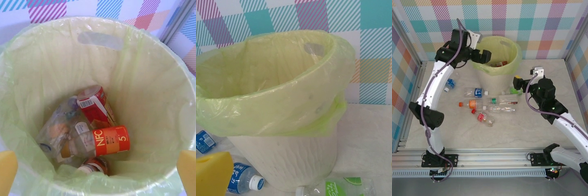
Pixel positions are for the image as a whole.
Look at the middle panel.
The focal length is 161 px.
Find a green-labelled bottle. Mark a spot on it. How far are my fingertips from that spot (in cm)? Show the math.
Where the fingertips would meet: at (311, 159), depth ≈ 9.3 cm
Green-labelled bottle: at (344, 188), depth ≈ 31.2 cm
Forward = object depth - fingertip depth = 31.2 - 9.3 = 21.9 cm
Right of the fingertips ≈ 6.7 cm
Down from the fingertips ≈ 14.0 cm
Distance = √(forward² + right² + down²) = √(21.9² + 6.7² + 14.0²) = 26.8 cm
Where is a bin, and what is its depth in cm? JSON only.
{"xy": [286, 159], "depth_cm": 27.4}
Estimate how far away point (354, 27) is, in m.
0.444
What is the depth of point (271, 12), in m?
0.478
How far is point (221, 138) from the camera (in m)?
0.563
